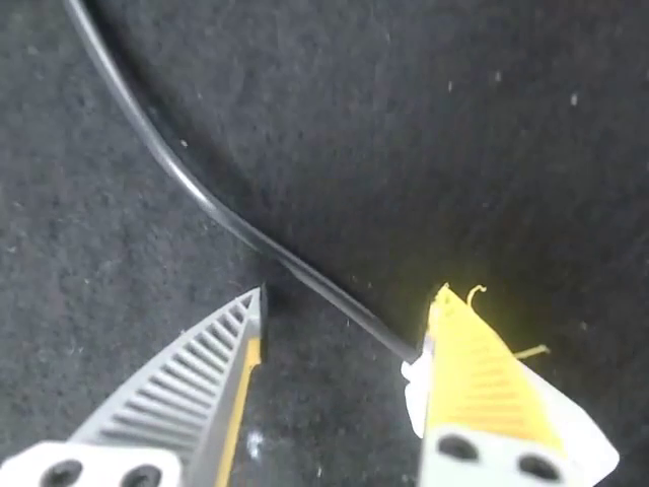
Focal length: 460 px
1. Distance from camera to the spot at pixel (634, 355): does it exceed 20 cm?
nope
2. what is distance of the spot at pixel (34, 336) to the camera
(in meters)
0.127
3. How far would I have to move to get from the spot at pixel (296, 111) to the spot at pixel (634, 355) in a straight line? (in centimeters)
11.6
